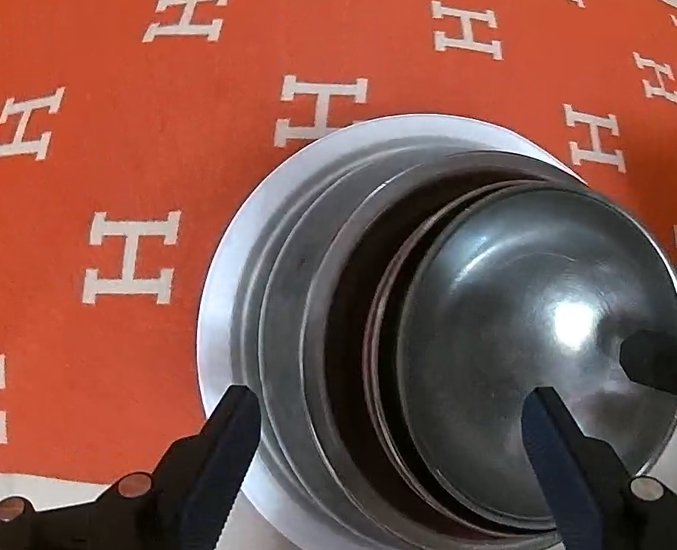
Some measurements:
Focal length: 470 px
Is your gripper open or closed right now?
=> My gripper is open.
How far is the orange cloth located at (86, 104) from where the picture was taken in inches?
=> 8.6 in
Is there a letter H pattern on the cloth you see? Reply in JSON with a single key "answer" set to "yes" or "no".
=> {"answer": "yes"}
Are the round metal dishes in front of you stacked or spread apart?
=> They are stacked on top of one another.
